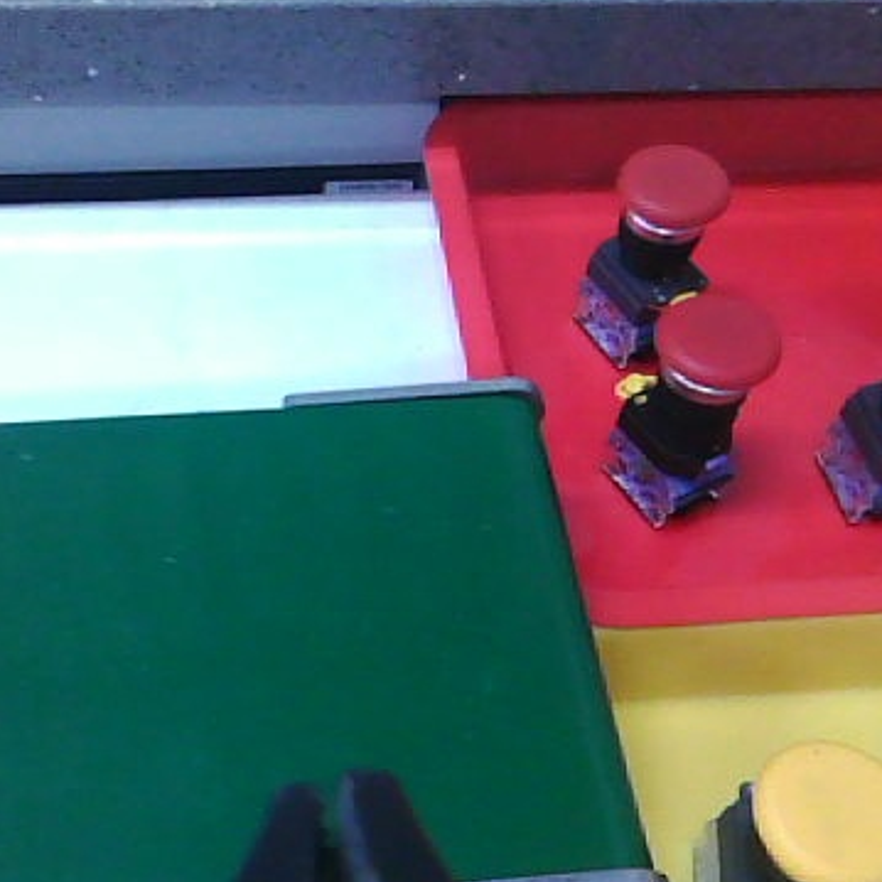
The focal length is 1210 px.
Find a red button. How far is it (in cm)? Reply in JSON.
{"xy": [674, 190], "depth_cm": 40.9}
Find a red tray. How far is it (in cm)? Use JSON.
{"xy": [878, 202], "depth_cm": 52.1}
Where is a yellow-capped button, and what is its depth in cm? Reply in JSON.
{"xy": [834, 816], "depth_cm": 28.5}
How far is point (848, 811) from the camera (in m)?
0.286
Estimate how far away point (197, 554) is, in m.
0.333
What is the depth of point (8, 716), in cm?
30.4
